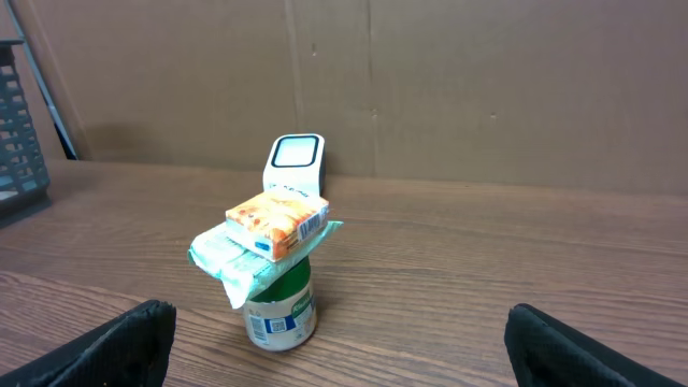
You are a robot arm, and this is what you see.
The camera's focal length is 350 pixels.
Quick one: is the green lid leftward of the tool tip? Reply YES or NO. YES
Does the can appear on the left or right relative to the tool tip? Left
In the direction the gripper is pointing, how far off is the green lid? About 16.0 cm
